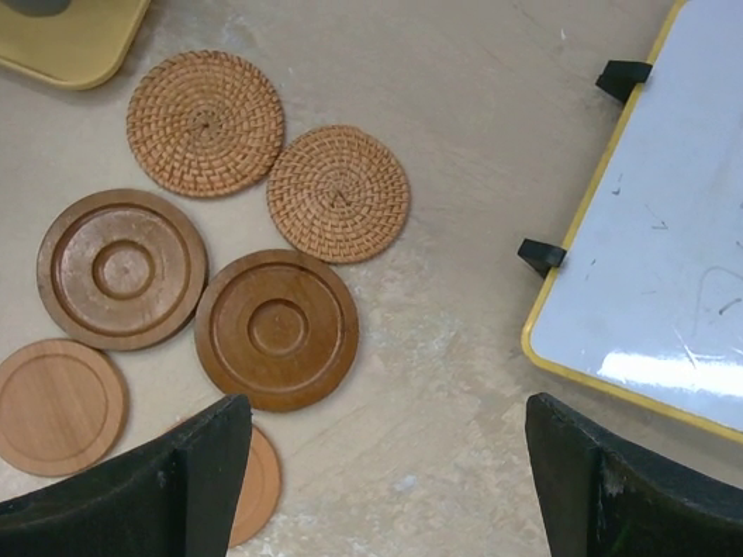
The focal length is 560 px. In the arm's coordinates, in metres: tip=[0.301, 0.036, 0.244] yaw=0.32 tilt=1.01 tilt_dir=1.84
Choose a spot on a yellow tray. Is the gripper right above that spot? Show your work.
Yellow tray: pixel (71, 49)
Where the gripper would land: (364, 407)
Gap right in the image ~ -0.206 m
Gap up in the image ~ 0.249 m
Image right, in the arm's axes = (cos(yaw), sin(yaw)) = (cos(0.32), sin(0.32)) = (0.949, 0.315)
Image up, in the arm's axes = (-sin(yaw), cos(yaw)) = (-0.315, 0.949)
Move = gap right * image right + gap up * image up = -0.206 * (0.949, 0.315) + 0.249 * (-0.315, 0.949) = (-0.274, 0.171) m
Goal = tip + move = (0.301, 0.036) + (-0.274, 0.171) = (0.027, 0.207) m
Length of the move = sqrt((-0.274)**2 + 0.171**2) = 0.323 m
Lined up (within 0.02 m)? 0.323 >= 0.02, so no
